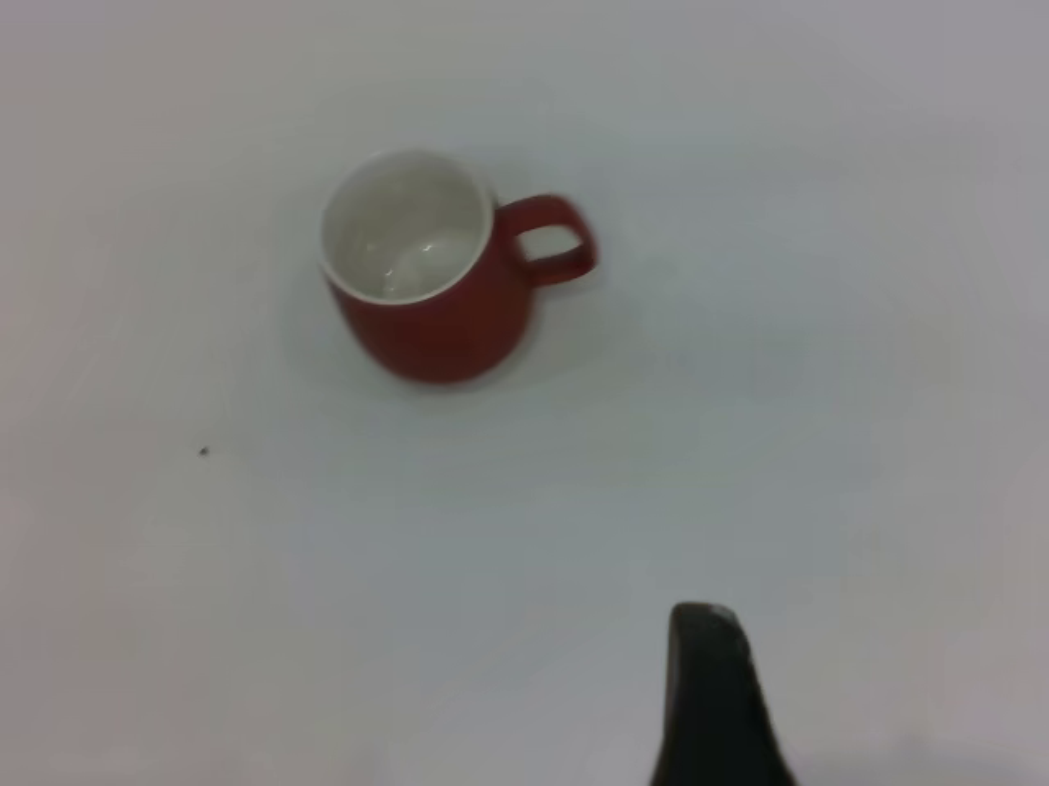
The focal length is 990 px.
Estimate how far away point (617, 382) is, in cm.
47.7
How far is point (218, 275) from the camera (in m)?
0.534
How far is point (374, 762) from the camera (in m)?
0.432
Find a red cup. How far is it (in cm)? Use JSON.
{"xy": [436, 303], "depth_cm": 40.6}
